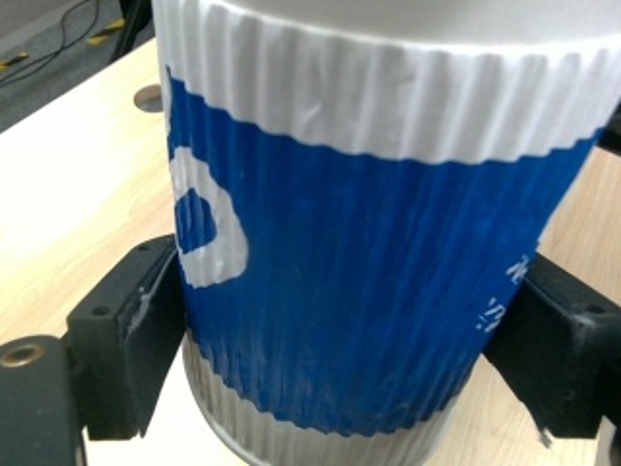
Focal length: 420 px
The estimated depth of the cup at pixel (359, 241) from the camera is 2.1 in.
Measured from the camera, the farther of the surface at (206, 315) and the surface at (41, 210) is the surface at (41, 210).
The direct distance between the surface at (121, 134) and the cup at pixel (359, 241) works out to 17.7 in.
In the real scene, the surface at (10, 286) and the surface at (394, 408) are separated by 14.4 in, point to point.
